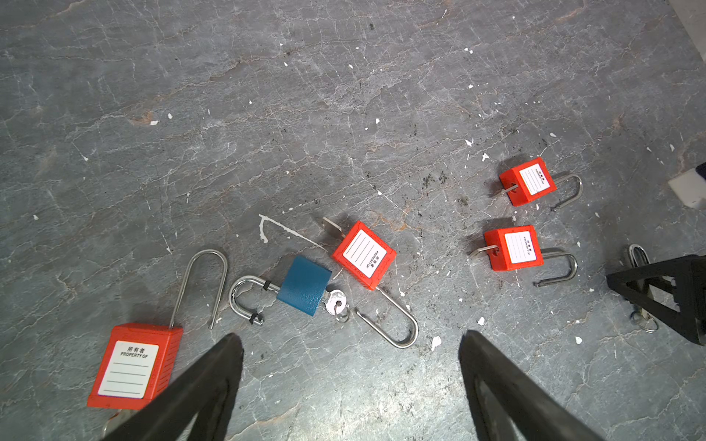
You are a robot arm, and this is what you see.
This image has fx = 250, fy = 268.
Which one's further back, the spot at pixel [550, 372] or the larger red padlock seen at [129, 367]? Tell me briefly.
The spot at pixel [550, 372] lies farther out.
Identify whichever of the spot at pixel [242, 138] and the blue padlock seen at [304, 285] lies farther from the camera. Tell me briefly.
The spot at pixel [242, 138] is farther.
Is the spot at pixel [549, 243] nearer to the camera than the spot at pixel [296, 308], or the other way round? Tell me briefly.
Pretty sure it's the spot at pixel [296, 308].
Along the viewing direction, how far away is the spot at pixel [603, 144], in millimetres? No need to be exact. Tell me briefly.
Looks like 332 mm.
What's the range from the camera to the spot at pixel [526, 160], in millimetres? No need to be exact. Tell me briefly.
Somewhere near 300 mm.
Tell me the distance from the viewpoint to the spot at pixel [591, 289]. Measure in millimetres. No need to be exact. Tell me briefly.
The spot at pixel [591, 289] sits about 274 mm away.
